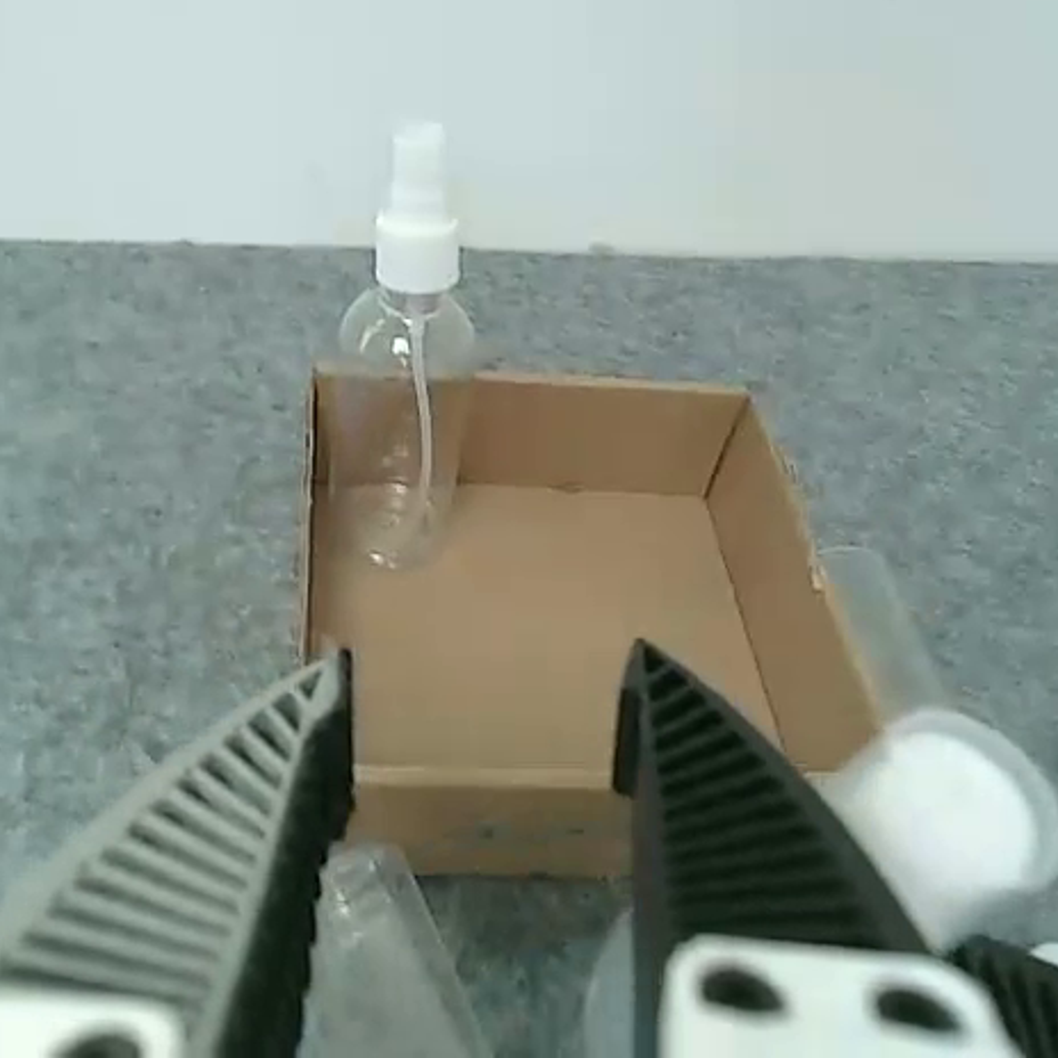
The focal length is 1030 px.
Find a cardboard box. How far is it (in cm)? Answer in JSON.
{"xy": [623, 509], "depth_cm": 38.7}
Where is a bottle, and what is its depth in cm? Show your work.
Position in the image: (404, 340)
Opposite edges: (341, 334), (472, 355)
Span in the image = √((472 − 341)² + (355 − 334)²) = 133 px
Actual span ≈ 3.9 cm
Depth = focal length × actual span / span in the image = 1030 × 3.9 / 133 = 30.2 cm
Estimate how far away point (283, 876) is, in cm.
9.2
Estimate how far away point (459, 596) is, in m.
0.35
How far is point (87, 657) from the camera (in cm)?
31.9
